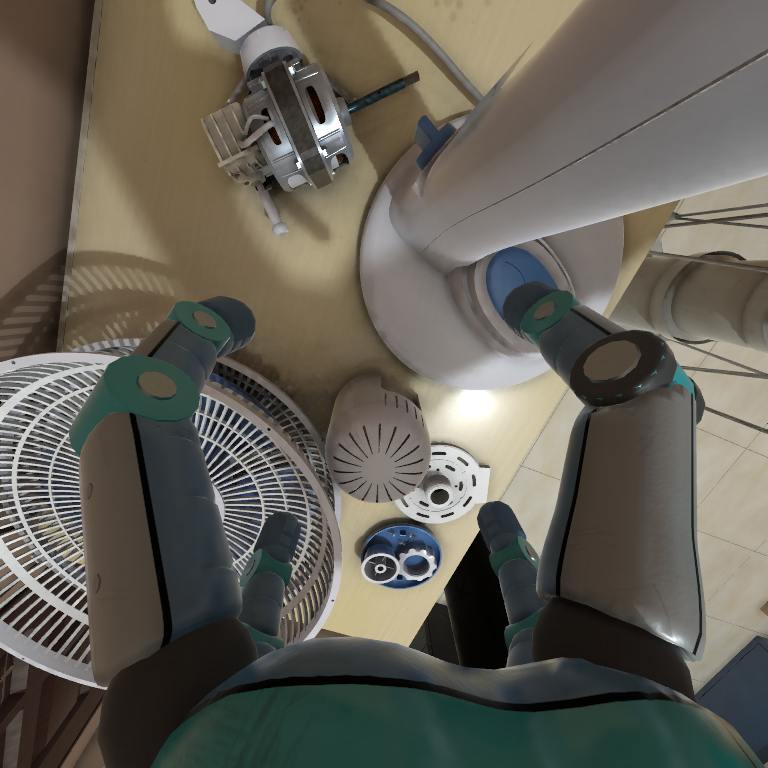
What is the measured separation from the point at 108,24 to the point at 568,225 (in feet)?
1.394

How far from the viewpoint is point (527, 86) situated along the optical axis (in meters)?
0.089

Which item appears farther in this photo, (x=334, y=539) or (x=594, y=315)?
(x=334, y=539)

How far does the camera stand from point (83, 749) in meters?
1.038

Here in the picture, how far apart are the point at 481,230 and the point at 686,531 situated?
172 mm

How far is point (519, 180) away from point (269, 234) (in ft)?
0.964

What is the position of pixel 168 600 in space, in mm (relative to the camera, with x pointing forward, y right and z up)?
(39, -25, -25)

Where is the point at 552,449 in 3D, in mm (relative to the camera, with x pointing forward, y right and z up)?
(1354, 661, -257)

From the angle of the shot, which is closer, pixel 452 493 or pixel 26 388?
pixel 26 388

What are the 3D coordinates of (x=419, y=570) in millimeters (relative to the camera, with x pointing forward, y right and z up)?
(480, 49, -259)

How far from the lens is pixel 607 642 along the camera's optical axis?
37mm

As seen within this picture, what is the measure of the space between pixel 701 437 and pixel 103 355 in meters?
1.829

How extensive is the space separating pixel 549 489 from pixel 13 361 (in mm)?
1567

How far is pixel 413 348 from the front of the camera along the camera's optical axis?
366 millimetres

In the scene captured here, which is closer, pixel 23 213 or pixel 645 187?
pixel 645 187

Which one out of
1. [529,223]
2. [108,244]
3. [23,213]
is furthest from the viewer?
[108,244]

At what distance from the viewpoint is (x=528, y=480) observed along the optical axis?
55.05 inches

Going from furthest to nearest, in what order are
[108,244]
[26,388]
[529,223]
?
[108,244]
[26,388]
[529,223]

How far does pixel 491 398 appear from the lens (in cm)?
40.9

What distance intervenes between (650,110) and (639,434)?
0.060 m

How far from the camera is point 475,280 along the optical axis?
29.1 centimetres

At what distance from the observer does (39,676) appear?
624 millimetres

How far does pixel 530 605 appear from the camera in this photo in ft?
0.349
